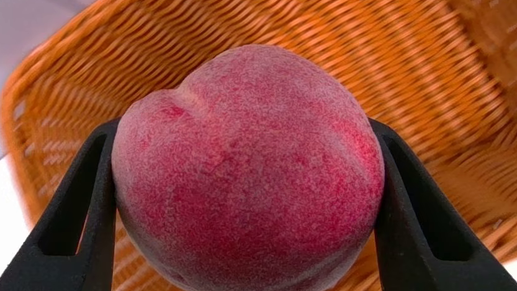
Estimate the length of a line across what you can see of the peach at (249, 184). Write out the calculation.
Physical size ≈ 6.4 cm
Edge pixels: (138, 248), (367, 118)
Size in pixels = √((367 − 138)² + (248 − 118)²) = 263 px
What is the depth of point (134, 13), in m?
0.23
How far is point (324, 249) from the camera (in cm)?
8.8
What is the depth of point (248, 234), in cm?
8.4
